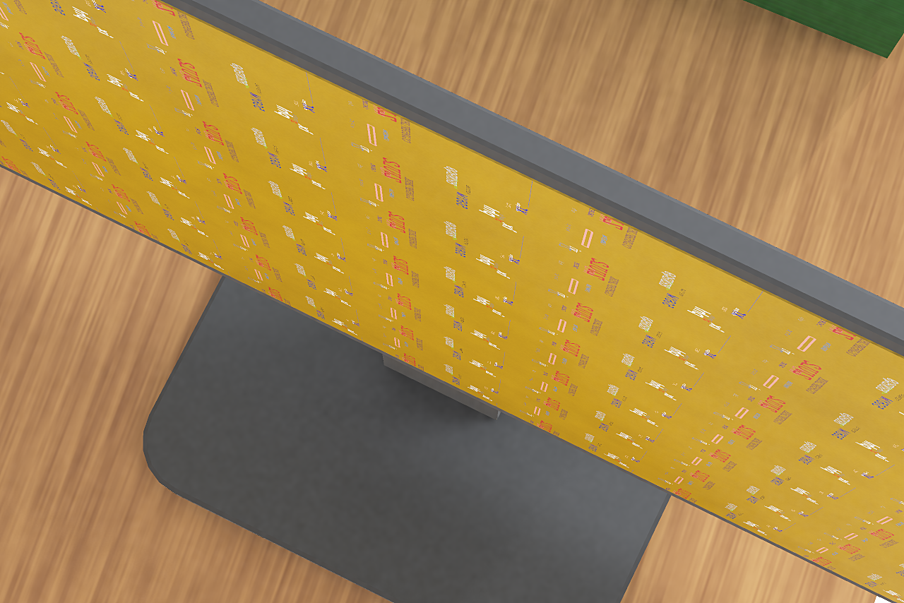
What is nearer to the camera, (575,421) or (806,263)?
(806,263)

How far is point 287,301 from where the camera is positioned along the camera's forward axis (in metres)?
0.851

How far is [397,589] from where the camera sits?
943 mm

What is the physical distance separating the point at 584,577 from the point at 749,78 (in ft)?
0.789

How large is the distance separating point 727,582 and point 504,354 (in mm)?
266

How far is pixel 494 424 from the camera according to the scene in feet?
3.141

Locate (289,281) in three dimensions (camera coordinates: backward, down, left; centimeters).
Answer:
(-80.1, -0.7, 5.9)

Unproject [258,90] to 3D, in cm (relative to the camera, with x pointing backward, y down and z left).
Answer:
(-54.4, -5.2, 4.8)

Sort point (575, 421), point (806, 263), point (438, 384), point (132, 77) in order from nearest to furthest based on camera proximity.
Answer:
point (806, 263)
point (132, 77)
point (575, 421)
point (438, 384)

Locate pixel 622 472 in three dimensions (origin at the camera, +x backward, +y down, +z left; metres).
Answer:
(-0.953, 0.074, -0.074)

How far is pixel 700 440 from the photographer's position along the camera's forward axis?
0.709 metres

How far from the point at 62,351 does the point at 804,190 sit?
13.37 inches

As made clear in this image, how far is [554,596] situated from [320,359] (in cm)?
14.5

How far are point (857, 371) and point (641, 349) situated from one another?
0.105 m

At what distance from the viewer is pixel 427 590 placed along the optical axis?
943mm

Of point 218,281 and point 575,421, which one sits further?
point 218,281

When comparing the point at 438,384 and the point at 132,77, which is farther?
the point at 438,384

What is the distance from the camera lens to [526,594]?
0.943 m

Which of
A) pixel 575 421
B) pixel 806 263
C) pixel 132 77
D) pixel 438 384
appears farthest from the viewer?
pixel 438 384

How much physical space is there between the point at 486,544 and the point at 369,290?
0.781ft

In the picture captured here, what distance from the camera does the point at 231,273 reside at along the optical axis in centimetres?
85.1

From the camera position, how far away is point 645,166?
99.0cm

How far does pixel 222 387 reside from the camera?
96.0 centimetres
